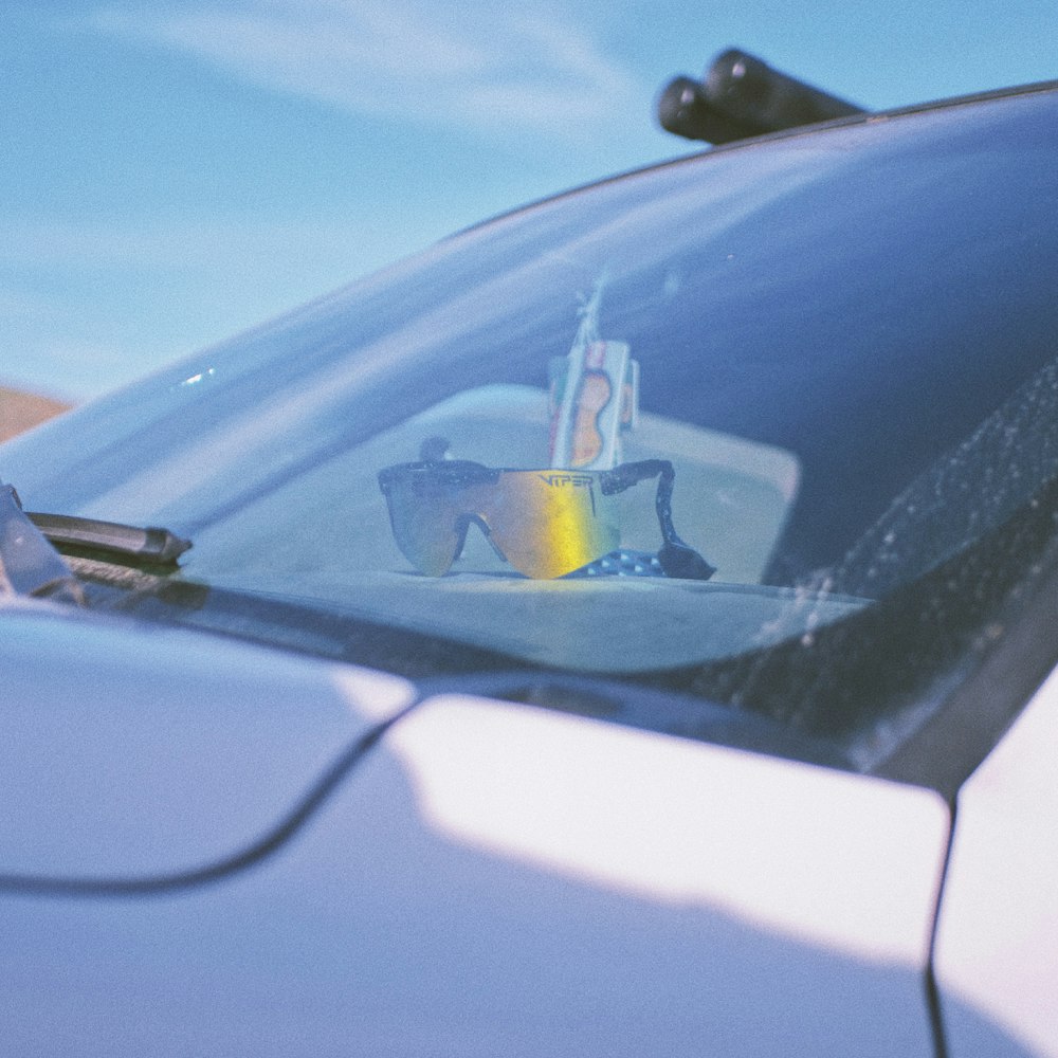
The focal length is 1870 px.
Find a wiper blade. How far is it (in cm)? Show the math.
Pixel: (111, 539)
Edge pixels: (29, 517), (183, 551)
Span in the image = sqrt((183 - 29)^2 + (551 - 517)^2) = 158 px
Actual span ≈ 8.3 cm
Distance from the camera = focal length * actual span / span in the image = 1870 * 8.3 / 158 = 98.2 cm
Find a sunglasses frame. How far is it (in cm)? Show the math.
Pixel: (607, 485)
Edge pixels: (379, 472), (715, 570)
Span in the image = sqrt((715 - 379)^2 + (570 - 472)^2) = 350 px
Actual span ≈ 20.1 cm
Distance from the camera = focal length * actual span / span in the image = 1870 * 20.1 / 350 = 107.4 cm
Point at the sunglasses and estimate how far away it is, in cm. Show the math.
Pixel: (525, 513)
Edge pixels: (388, 507), (712, 567)
Span in the image = sqrt((712 - 388)^2 + (567 - 507)^2) = 330 px
Actual span ≈ 18.3 cm
Distance from the camera = focal length * actual span / span in the image = 1870 * 18.3 / 330 = 103.7 cm
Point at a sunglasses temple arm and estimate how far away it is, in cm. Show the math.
Pixel: (673, 543)
Edge pixels: (653, 460), (689, 579)
Span in the image = sqrt((689 - 653)^2 + (579 - 460)^2) = 124 px
Actual span ≈ 6.9 cm
Distance from the camera = focal length * actual span / span in the image = 1870 * 6.9 / 124 = 104.1 cm
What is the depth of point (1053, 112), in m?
1.126
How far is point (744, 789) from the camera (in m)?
0.767
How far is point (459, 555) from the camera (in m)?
1.019
